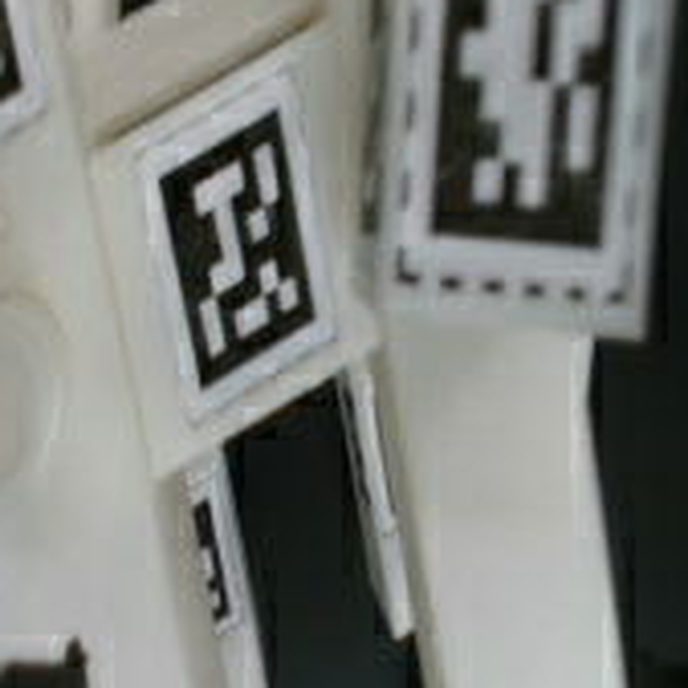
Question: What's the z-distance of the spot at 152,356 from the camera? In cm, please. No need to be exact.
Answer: About 11 cm.

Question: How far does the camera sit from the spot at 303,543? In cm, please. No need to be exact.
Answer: About 21 cm.

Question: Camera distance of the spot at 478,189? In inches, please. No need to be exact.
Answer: About 3 in.

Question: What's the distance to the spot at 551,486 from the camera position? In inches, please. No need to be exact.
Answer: About 5 in.

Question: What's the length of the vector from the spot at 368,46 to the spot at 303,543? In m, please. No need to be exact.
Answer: About 0.13 m.

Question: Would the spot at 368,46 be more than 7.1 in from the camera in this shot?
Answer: No.

